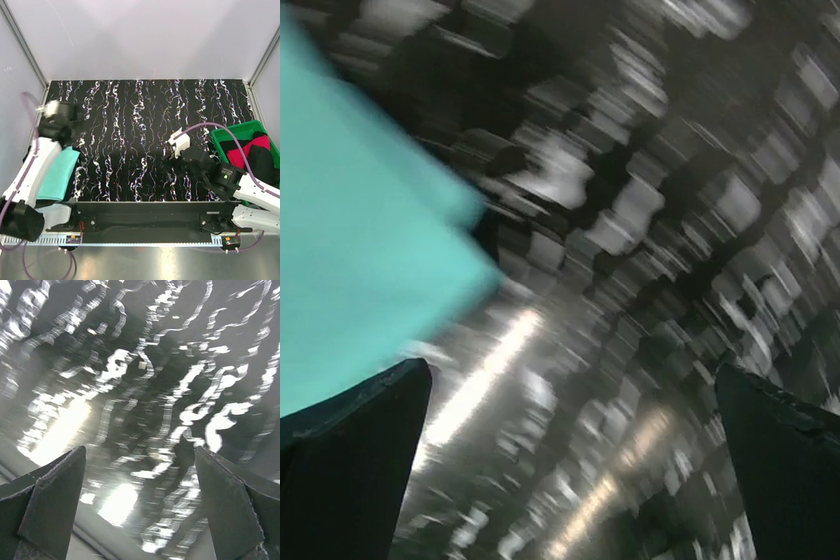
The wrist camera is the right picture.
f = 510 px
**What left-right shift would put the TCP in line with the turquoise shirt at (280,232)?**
left 15.7 centimetres

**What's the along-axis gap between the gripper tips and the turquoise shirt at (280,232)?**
approx. 12.1 centimetres

